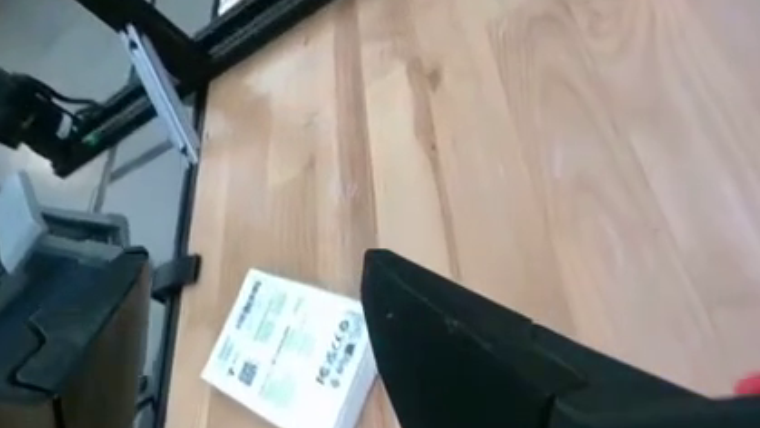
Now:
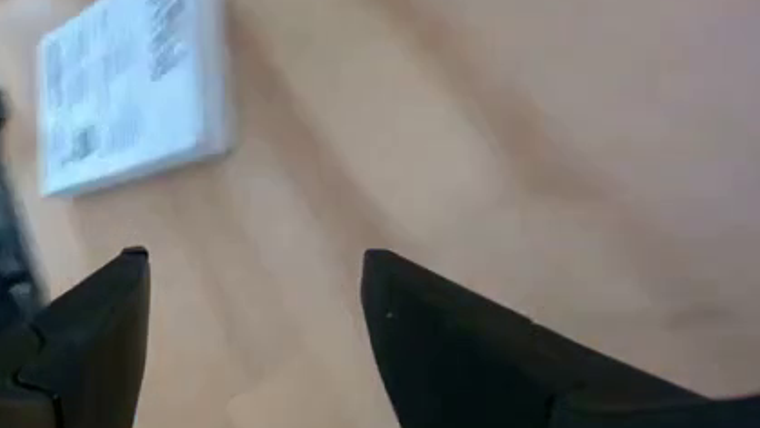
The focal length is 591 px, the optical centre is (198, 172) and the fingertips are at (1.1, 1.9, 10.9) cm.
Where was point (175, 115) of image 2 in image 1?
[318, 417]
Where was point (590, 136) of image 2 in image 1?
out of view
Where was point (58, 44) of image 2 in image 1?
[262, 285]
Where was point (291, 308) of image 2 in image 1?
out of view
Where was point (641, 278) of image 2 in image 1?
out of view
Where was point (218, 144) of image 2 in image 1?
out of view
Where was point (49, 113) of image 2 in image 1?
[230, 326]
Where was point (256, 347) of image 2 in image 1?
out of view
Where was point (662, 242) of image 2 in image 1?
out of view
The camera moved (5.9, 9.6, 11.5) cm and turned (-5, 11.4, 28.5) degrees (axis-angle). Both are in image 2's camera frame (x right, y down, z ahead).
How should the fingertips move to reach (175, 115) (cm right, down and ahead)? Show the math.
Same point in image 1: (318, 417)
Lens distortion: small
Corrected for the turn = (318, 417) rotated by (5, -11.4, -28.5) degrees = (285, 300)
Disparity in y = 300 - 115 = 185 px
Pixels from centre = 300 - 172 = 128 px
Depth = (focal length * move down - pixels from centre * move ahead) / disparity = (591 * 9.6 - 128 * 11.5) / 185 = (5673.6 - 1472) / 185 = 4201.6 / 185 = 22.7 cm
Right of the camera = (x - centre x) * depth / focal length = (175 - 198) * 22.7 / 591 = -0.9 cm
Down from the camera = (y - centre y) * depth / focal length = (115 - 172) * 22.7 / 591 = -2.2 cm
Offset = (right, down, depth) - fingertips = (-0.9, -2.2, 22.7) - (1.1, 1.9, 10.9) = (-2.0, -4.1, 11.8) cm
If I closed now, would that point be between the fingertips? no
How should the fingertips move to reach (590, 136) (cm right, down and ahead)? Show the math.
Same point in image 1: out of view, so can't triangulate
Depth ≈ 14.1 cm
Right of the camera = (x - centre x) * depth / focal length = (590 - 198) * 14.1 / 591 = 9.4 cm
Down from the camera = (y - centre y) * depth / focal length = (136 - 172) * 14.1 / 591 = -0.9 cm
Offset = (right, down, depth) - fingertips = (9.4, -0.9, 14.1) - (1.1, 1.9, 10.9) = (8.3, -2.8, 3.2) cm
If I closed now, would that point be between the fingertips? no
